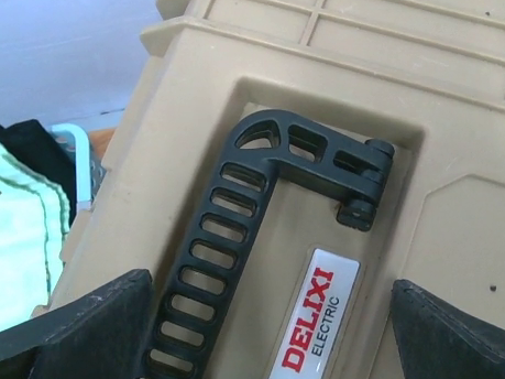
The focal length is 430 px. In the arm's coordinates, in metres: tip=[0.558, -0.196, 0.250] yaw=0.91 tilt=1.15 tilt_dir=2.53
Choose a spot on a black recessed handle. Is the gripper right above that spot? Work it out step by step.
Black recessed handle: pixel (226, 295)
Where the gripper would land: (273, 292)
Error right in the picture ≈ -0.015 m
Error up in the picture ≈ -0.004 m
Picture right, in the arm's axes = (cos(yaw), sin(yaw)) = (cos(0.91), sin(0.91)) = (0.614, 0.790)
Picture up, in the arm's axes = (-sin(yaw), cos(yaw)) = (-0.790, 0.614)
Move = error right × picture right + error up × picture up = -0.015 × (0.614, 0.790) + (-0.004) × (-0.790, 0.614) = (-0.006, -0.014) m
New position = tip + move = (0.558, -0.196) + (-0.006, -0.014) = (0.552, -0.210) m
Length of the move = √((-0.006)² + (-0.014)²) = 0.015 m
Lined up (within 0.02 m)? 0.015 < 0.02, so yes
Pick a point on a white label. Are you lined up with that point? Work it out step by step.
White label: pixel (314, 325)
Where the gripper would land: (273, 292)
Error right in the picture ≈ 0.016 m
Error up in the picture ≈ -0.013 m
Picture right, in the arm's axes = (cos(yaw), sin(yaw)) = (cos(0.91), sin(0.91)) = (0.614, 0.790)
Picture up, in the arm's axes = (-sin(yaw), cos(yaw)) = (-0.790, 0.614)
Move = error right × picture right + error up × picture up = 0.016 × (0.614, 0.790) + (-0.013) × (-0.790, 0.614) = (0.020, 0.005) m
New position = tip + move = (0.558, -0.196) + (0.020, 0.005) = (0.578, -0.191) m
Length of the move = √(0.020² + 0.005²) = 0.021 m
Lined up (within 0.02 m)? 0.021 ≥ 0.02, so no
